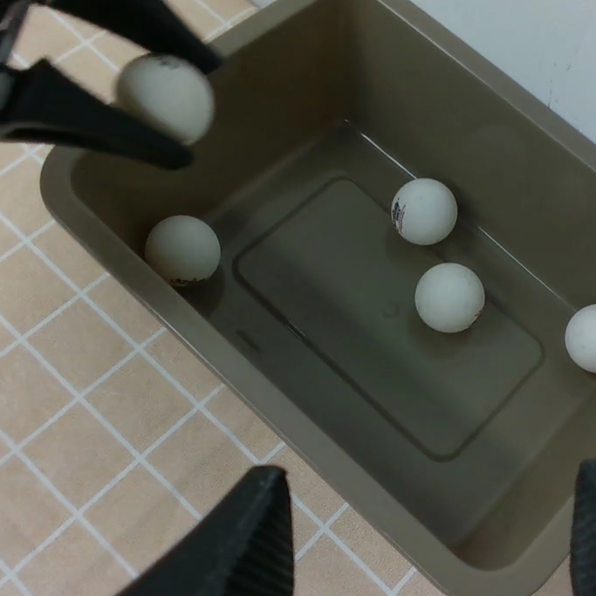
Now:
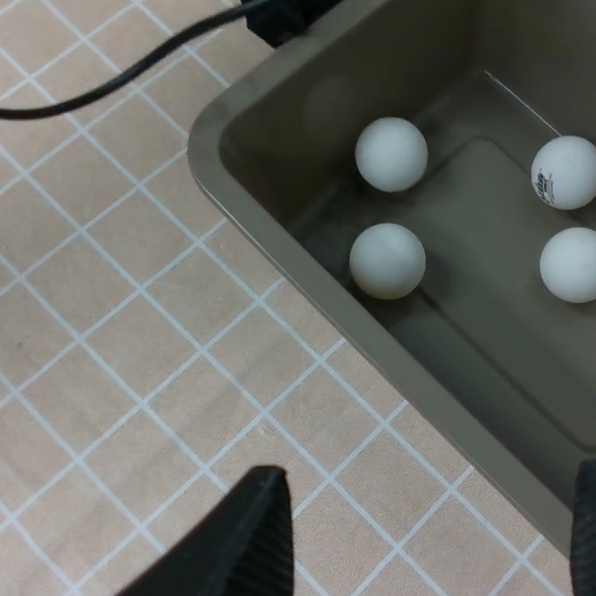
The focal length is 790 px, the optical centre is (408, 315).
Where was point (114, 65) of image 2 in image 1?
hidden
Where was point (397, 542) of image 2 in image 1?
out of view
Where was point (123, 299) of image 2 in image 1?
[62, 408]
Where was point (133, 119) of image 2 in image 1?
hidden
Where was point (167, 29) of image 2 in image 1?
hidden
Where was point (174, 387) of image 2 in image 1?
[111, 497]
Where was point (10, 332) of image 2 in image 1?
out of view
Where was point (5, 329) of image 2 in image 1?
out of view
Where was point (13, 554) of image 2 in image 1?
out of view
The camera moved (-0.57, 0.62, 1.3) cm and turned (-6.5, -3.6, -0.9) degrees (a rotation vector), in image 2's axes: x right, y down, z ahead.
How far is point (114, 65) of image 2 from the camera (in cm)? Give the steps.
Match in image 1: hidden, so can't triangulate
Depth by eye: about 47.0 cm
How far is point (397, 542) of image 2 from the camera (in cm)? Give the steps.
Match in image 1: out of view, so can't triangulate
Depth by eye: about 39.0 cm
